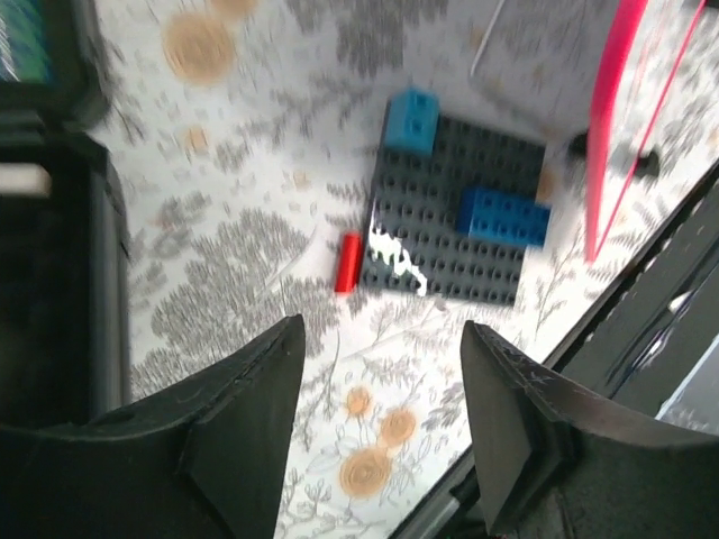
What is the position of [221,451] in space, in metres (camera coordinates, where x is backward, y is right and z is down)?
(-0.081, -0.023, 0.030)

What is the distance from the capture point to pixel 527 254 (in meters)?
0.374

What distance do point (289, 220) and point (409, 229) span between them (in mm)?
81

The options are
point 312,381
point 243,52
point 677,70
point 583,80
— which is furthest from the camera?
point 677,70

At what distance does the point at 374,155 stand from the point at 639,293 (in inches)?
10.73

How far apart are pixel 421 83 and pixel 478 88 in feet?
0.145

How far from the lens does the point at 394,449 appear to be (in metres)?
0.360

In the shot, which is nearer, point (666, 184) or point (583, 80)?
point (583, 80)

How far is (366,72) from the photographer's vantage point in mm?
319

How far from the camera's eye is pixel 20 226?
22.1 centimetres

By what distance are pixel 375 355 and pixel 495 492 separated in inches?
9.60

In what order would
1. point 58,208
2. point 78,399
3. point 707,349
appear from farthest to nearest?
point 707,349 → point 58,208 → point 78,399

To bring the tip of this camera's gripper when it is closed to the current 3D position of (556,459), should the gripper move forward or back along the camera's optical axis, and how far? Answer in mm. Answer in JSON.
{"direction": "back", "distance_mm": 84}

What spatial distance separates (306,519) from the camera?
0.346 m

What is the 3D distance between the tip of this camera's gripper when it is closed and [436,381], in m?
0.229

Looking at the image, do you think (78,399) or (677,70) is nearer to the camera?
(78,399)

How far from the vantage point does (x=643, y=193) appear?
1.317ft

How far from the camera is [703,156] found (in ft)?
1.370

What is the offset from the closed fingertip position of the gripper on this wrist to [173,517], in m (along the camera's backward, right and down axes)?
(0.084, -0.032, 0.012)

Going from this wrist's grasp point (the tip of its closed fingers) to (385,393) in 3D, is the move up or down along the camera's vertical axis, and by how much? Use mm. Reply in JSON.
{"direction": "down", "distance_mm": 70}

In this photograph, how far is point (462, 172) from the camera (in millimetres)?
333

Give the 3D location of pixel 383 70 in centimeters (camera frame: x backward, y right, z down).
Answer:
(-32.2, 1.7, -13.3)

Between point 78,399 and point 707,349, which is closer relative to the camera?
point 78,399

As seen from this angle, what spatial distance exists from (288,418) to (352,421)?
225 millimetres

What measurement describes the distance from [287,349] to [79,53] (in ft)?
0.614

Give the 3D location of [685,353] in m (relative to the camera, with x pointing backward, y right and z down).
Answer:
(-0.437, 0.311, 0.080)

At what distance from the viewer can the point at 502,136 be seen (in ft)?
1.116
